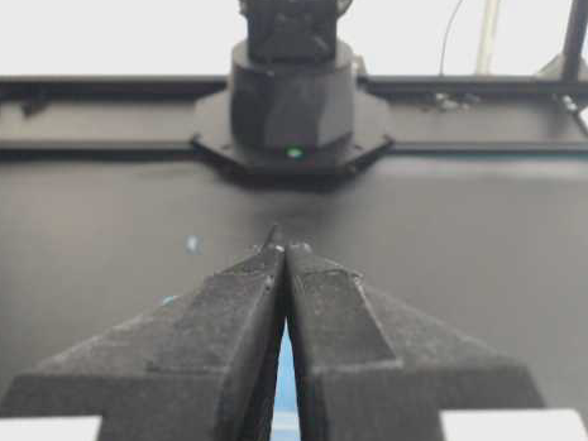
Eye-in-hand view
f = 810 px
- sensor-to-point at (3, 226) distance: 60 cm.
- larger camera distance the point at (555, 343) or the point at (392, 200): The point at (392, 200).
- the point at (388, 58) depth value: 100 cm.
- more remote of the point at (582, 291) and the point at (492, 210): The point at (492, 210).
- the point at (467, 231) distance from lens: 59 cm.
